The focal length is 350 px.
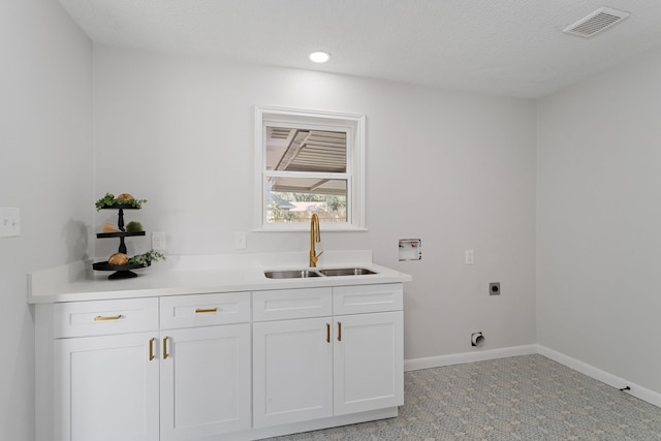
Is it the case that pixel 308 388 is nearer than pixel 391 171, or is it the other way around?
pixel 308 388

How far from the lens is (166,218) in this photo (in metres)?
2.46

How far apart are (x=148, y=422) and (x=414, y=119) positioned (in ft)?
9.21

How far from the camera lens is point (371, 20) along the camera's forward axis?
206cm

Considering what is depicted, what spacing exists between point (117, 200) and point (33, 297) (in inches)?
26.8

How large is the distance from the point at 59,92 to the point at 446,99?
280cm

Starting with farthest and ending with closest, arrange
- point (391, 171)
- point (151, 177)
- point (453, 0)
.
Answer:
point (391, 171)
point (151, 177)
point (453, 0)

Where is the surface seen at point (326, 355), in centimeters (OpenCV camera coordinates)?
(-2, 82, 212)

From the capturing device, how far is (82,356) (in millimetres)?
1753

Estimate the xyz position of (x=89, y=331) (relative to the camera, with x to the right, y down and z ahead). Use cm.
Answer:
(-121, 55, 176)

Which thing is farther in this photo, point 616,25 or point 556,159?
point 556,159

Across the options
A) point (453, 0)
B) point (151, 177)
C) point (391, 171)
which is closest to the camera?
point (453, 0)

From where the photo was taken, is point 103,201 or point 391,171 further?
point 391,171

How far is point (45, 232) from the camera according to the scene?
1.79 m

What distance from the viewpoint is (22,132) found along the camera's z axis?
63.3 inches

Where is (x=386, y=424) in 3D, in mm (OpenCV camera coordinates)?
(353, 1284, 2207)

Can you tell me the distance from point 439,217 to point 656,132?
155 cm

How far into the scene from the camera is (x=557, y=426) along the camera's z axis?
2.16m

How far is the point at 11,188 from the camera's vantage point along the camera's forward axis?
5.05 ft

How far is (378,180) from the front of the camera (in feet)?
9.55

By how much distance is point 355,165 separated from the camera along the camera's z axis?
2904 millimetres

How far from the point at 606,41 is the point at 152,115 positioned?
308 cm

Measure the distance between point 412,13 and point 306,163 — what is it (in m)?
1.30
